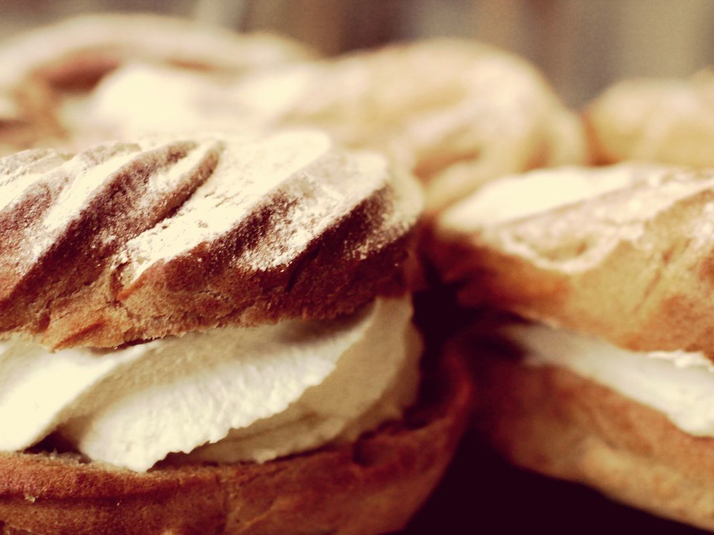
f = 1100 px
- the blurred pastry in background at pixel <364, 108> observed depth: 19.8 centimeters
